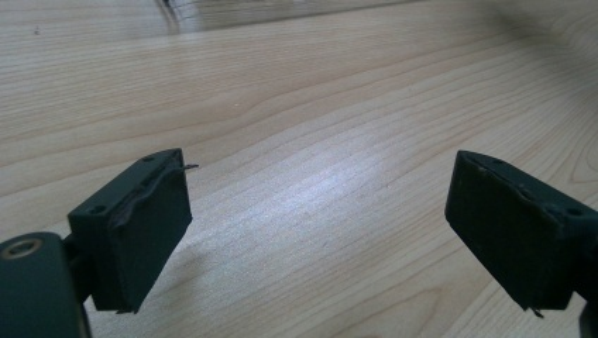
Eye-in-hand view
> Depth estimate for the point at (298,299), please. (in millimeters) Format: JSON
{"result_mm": 125}
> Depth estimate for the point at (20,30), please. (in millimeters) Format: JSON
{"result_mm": 161}
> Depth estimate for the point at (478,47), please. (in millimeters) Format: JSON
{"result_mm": 265}
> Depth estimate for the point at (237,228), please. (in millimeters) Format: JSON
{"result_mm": 134}
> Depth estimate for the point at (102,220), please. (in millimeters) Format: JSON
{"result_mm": 63}
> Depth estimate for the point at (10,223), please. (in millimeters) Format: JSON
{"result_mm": 115}
